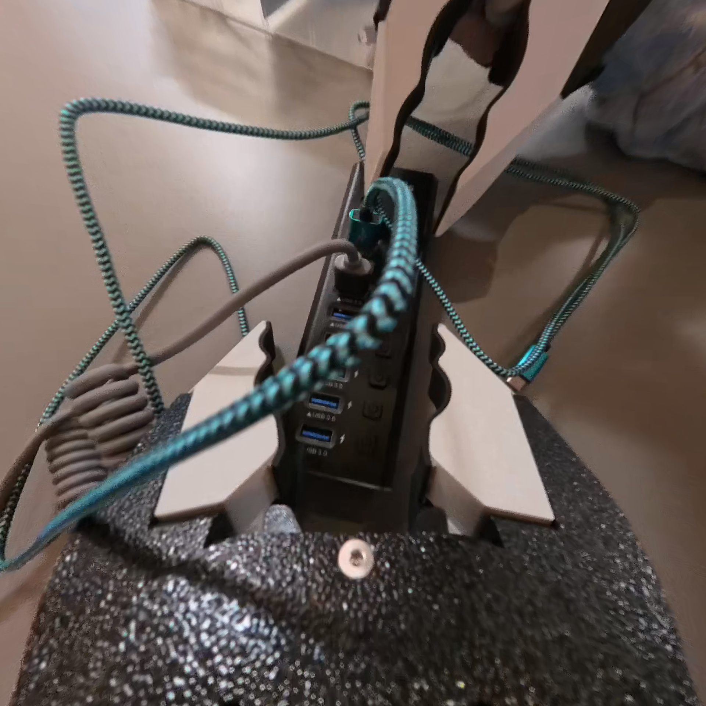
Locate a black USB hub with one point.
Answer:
(401,439)

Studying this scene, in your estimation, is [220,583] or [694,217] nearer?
[220,583]

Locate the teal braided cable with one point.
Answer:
[305,374]

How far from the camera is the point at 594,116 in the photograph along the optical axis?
20.7 cm

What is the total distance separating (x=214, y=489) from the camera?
6.4 cm

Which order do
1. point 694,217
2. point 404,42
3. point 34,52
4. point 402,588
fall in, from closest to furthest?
point 402,588 → point 404,42 → point 694,217 → point 34,52

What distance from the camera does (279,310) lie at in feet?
0.532

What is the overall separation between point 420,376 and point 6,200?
27.0 cm

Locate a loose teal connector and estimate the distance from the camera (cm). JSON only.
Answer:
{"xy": [532, 363], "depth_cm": 15.1}

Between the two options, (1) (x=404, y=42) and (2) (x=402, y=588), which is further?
(1) (x=404, y=42)

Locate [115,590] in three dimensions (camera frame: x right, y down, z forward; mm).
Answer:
(-39, 39, 49)

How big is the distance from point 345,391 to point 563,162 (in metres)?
0.228

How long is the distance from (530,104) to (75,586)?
189 millimetres

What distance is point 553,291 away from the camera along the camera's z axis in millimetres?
171

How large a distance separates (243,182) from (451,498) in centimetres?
21.3

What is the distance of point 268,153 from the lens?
202 mm

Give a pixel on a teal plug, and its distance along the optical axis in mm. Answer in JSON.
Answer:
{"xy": [364, 229], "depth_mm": 129}

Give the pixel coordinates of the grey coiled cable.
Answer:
(95, 420)

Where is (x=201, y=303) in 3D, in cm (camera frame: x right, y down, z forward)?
(-8.3, -2.7, 16.2)

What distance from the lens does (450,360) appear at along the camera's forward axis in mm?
105

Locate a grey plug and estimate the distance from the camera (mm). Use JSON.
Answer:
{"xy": [351, 278], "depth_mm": 125}

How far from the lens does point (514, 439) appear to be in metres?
0.076

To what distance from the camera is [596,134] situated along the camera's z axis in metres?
0.218
